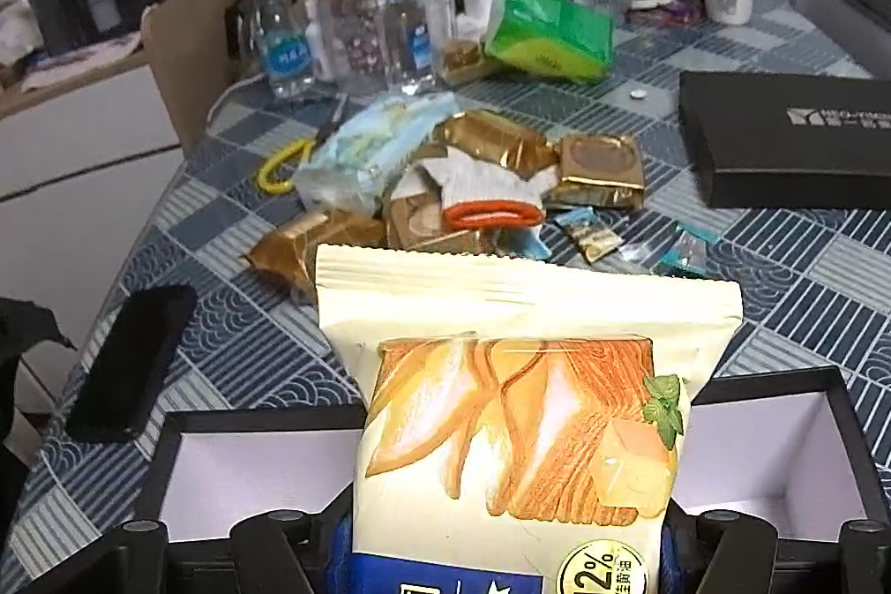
**Want the gold packet near <599, 168> closer to the image centre? Push it from which side, right or left?**
right

**Using top-left origin pixel coordinates, which of the gold packet near <599, 168> or the toast packet near <526, 395> has the minimum vertical coordinate?**
the gold packet

**Because of the gold packet near <599, 168>, which side of the frame is the risky lane, left or right?**
right

**Sliding a ruler held flat across the picture from its bottom edge upward, which of the toast packet near <526, 395> or the green tissue pack near <540, 33> does the ruler reach first?**
the toast packet

